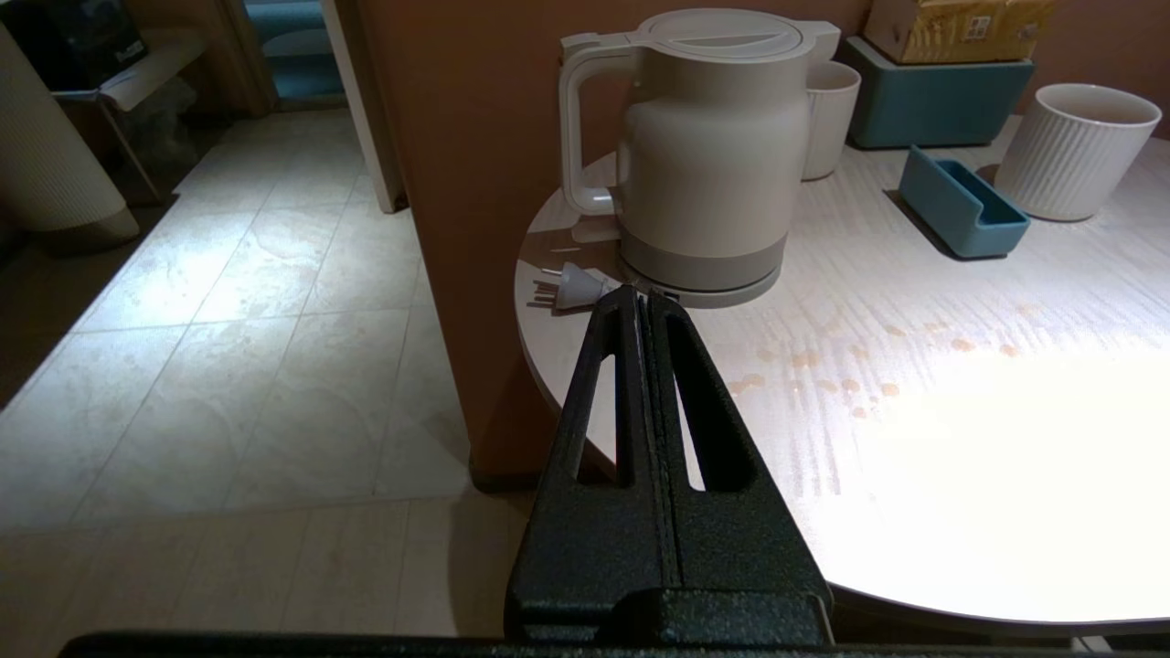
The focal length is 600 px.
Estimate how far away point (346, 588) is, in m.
1.07
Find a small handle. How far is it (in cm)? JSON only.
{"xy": [595, 53], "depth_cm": 39.3}
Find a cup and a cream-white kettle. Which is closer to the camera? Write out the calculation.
Cup: at (1086, 126), depth ≈ 50.8 cm
Cream-white kettle: at (700, 199), depth ≈ 42.1 cm
Comparison: 42.1 < 50.8
Closer: cream-white kettle
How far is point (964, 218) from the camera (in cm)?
50.3
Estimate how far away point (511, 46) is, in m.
0.67
